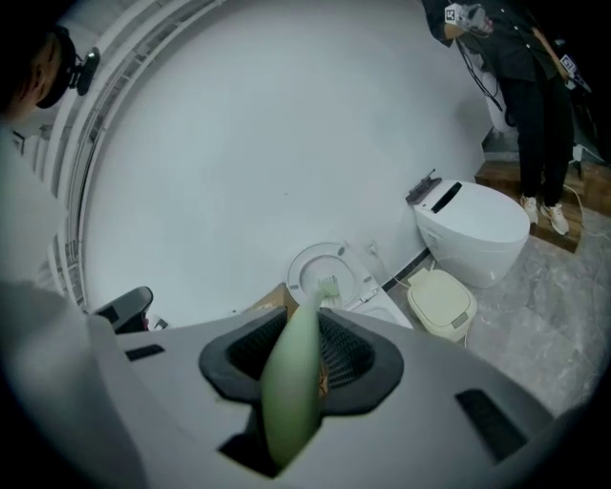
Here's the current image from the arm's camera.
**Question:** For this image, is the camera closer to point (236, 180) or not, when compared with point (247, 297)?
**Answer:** Yep.

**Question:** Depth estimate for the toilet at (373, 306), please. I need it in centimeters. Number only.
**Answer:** 64.8

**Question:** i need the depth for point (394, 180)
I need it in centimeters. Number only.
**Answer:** 77.1

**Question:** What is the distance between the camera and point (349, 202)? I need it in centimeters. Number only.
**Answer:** 79.6

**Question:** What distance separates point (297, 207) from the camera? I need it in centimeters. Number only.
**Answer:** 78.0

